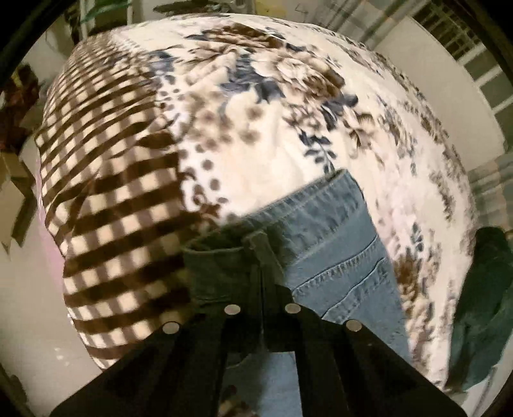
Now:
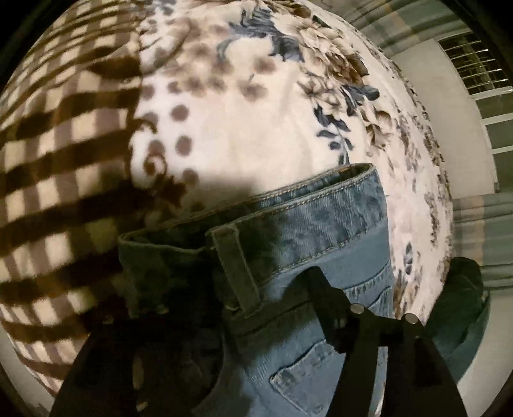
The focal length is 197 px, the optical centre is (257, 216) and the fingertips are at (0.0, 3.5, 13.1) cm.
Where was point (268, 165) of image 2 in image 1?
[272, 186]
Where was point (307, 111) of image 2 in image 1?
[294, 139]
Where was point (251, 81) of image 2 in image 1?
[248, 129]
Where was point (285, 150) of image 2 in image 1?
[282, 173]
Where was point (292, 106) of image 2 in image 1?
[281, 139]
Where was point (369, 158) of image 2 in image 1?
[353, 161]
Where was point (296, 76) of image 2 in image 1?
[280, 112]
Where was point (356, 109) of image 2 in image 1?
[337, 122]
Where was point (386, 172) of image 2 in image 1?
[375, 167]
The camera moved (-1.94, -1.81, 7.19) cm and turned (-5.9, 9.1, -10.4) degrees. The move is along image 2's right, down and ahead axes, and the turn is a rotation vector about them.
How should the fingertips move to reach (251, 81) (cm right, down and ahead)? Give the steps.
In image 1: (248, 129)
Lens distortion: too large to triangulate
Depth by eye ≈ 14.0 cm
Right of the camera ≈ -0.5 cm
Down from the camera ≈ -11.6 cm
From the fingertips = (right, down, depth) - fingertips = (-0.5, -11.6, 14.0) - (0.0, 3.5, 13.1) = (-0.5, -15.1, 0.9) cm
Between the fingers? no
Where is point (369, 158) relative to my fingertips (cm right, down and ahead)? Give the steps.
In image 1: (353, 161)
Lens distortion: large, but it has little effect on this depth
With the camera's turn undone = (353, 161) rotated by (5.9, -9.1, 10.4) degrees = (329, 158)
Shift in x = 329 - 369 = -40 px
Pixels from centre = 329 - 257 = 72 px
Depth = (focal length × move right - pixels from centre × move ahead) / shift = (197 × (-1.94) - 72 × 7.19) / (-40) = (-382.18 - 517.68) / (-40) = -899.86 / (-40) = 22.5 cm
Right of the camera ≈ 15.0 cm
Down from the camera ≈ -7.8 cm
From the fingertips = (right, down, depth) - fingertips = (15.0, -7.8, 22.5) - (0.0, 3.5, 13.1) = (15.0, -11.3, 9.4) cm
Between the fingers? no
